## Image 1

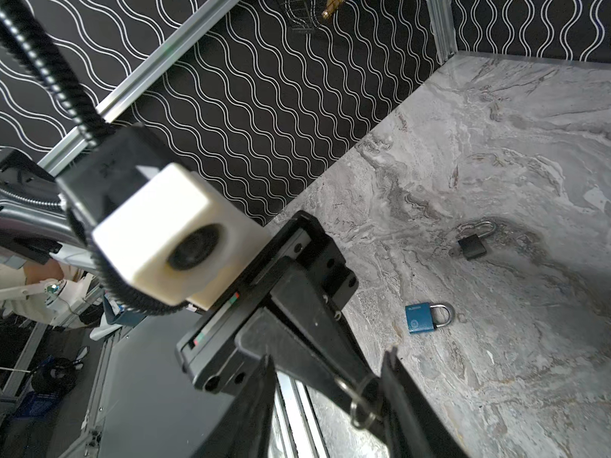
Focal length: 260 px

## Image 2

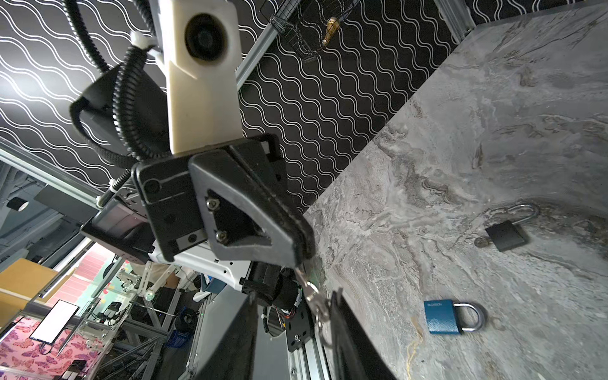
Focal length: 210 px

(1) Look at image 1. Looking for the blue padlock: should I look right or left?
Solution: Right
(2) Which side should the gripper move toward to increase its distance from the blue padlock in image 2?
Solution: Left
